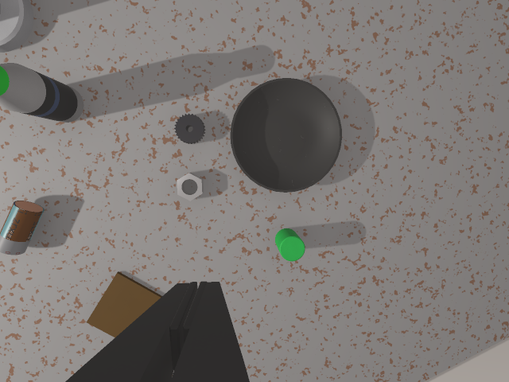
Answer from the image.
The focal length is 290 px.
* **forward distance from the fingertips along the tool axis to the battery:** 26 cm
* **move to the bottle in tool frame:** left by 19 cm, then up by 11 cm, then forward by 21 cm
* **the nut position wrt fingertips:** left by 7 cm, then up by 0 cm, then forward by 28 cm
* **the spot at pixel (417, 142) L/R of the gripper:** right
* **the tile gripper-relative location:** left by 16 cm, then down by 16 cm, then forward by 29 cm
